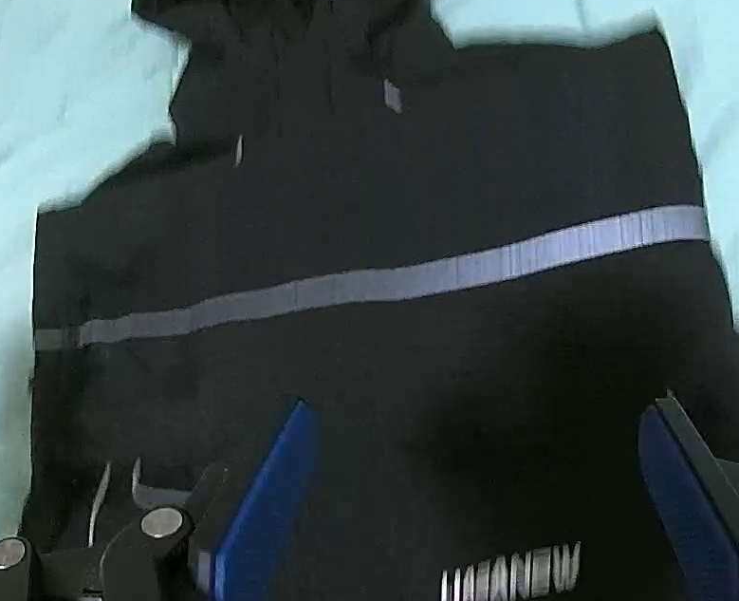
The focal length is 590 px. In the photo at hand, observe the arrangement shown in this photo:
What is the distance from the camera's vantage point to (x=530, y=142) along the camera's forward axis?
32.4 cm

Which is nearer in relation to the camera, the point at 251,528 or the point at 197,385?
the point at 251,528

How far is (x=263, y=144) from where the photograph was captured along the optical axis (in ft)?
1.30

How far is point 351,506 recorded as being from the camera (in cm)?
26.8

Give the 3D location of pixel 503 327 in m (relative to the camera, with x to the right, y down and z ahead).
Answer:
(0.065, 0.013, 0.282)

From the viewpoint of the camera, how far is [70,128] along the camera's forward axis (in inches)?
19.86

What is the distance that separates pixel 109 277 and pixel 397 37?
264 millimetres

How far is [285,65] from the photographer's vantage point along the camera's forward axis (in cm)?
40.2

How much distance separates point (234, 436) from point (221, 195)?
166 mm

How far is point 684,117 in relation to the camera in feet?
0.94

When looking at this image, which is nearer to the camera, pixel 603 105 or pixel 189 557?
pixel 189 557

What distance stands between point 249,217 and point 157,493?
0.18 m

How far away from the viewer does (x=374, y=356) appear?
12.07 inches

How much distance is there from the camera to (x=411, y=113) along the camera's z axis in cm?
36.3

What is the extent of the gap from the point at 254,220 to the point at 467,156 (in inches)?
5.58

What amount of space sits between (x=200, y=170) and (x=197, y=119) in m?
0.04

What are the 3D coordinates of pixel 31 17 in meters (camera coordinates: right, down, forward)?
(-0.468, -0.350, 0.616)

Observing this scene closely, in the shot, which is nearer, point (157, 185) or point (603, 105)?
point (603, 105)

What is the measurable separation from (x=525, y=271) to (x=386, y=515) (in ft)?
0.46

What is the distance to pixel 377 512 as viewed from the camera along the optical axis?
0.26 metres

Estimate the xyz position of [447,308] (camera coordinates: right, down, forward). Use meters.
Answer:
(0.040, 0.004, 0.301)

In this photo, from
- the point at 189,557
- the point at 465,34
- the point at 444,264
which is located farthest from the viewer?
the point at 465,34

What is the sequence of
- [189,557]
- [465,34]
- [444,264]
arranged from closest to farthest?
[189,557]
[444,264]
[465,34]
